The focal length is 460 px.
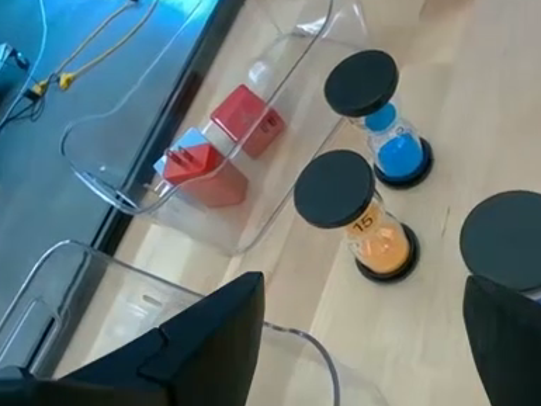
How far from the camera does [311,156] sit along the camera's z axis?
39.9 cm

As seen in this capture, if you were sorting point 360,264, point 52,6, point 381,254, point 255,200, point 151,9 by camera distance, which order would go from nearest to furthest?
1. point 381,254
2. point 360,264
3. point 255,200
4. point 151,9
5. point 52,6

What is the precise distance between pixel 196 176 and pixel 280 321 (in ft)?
0.450

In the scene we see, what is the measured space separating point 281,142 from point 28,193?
228.5 cm

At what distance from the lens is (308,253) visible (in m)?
0.353

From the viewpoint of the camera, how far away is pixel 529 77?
1.058ft

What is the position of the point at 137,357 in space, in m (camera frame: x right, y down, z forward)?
(-0.019, 0.022, 0.066)

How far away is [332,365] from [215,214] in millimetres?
186

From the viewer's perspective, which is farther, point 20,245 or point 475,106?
point 20,245

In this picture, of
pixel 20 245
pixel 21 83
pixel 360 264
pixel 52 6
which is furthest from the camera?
pixel 52 6

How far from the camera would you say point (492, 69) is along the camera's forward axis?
0.343 meters

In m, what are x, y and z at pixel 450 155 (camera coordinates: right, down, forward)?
(0.135, -0.036, 0.328)

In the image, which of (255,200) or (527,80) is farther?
(255,200)

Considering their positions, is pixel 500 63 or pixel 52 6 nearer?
pixel 500 63

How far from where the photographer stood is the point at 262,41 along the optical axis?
517 millimetres

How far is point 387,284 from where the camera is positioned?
1.007 feet

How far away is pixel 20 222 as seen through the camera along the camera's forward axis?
7.473 feet

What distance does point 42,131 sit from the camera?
2.632m

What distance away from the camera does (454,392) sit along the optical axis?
0.833 feet

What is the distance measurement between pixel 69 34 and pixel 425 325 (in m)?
3.326

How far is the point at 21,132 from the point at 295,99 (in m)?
2.731

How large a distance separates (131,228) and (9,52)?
3179 mm

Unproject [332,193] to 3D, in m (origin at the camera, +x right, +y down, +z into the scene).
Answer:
(0.034, -0.005, 0.243)
